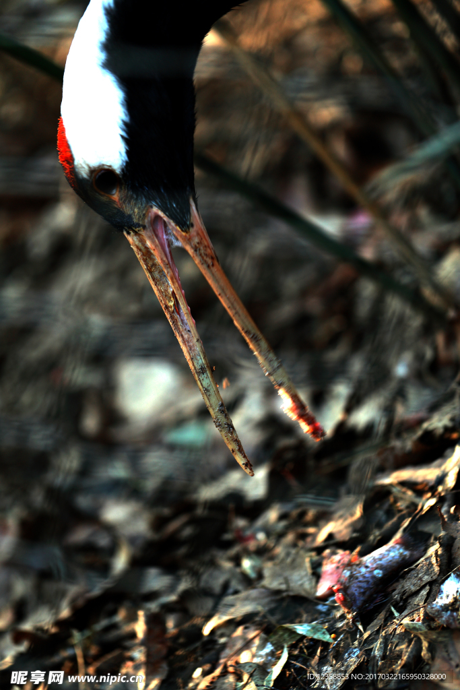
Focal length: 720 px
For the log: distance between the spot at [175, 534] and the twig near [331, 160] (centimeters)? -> 24.0 centimetres
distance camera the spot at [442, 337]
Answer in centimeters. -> 40.9 centimetres
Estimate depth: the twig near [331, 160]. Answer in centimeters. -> 43.9 centimetres
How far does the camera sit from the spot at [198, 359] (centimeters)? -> 32.2 centimetres
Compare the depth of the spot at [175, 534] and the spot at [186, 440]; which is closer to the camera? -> the spot at [175, 534]
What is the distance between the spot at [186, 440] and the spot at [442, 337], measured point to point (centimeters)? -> 19.6 centimetres
